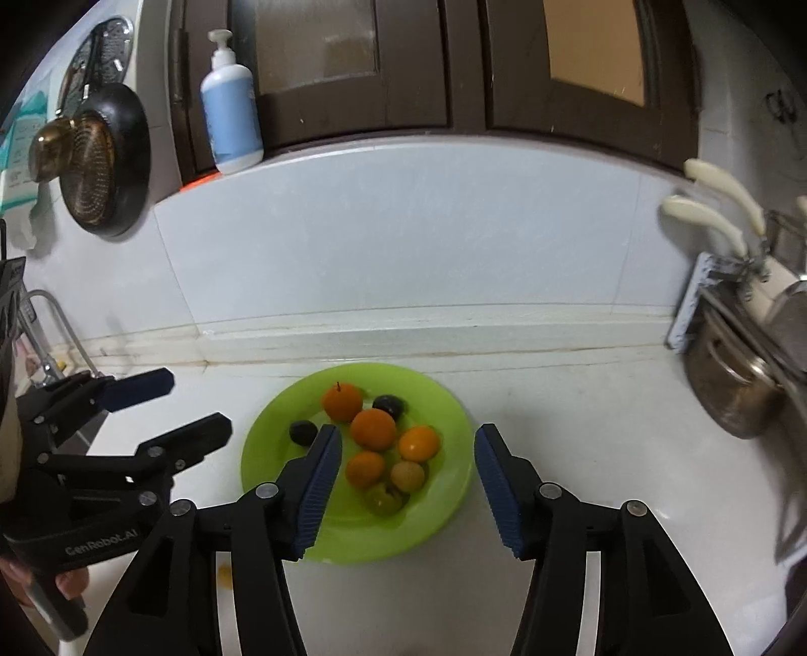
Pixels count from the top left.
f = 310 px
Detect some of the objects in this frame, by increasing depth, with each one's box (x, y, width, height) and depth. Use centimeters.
1. green plate: [241, 363, 233, 201], 20.6 cm
2. green fruit: [364, 482, 41, 35], 21.4 cm
3. light brown round fruit: [390, 461, 36, 33], 23.1 cm
4. orange fruit: [345, 451, 41, 38], 23.4 cm
5. orange fruit: [398, 426, 42, 37], 24.9 cm
6. orange fruit: [350, 408, 46, 44], 25.5 cm
7. dark purple fruit: [289, 420, 29, 28], 26.9 cm
8. dark purple fruit: [372, 395, 33, 26], 28.7 cm
9. orange fruit: [321, 382, 42, 40], 28.8 cm

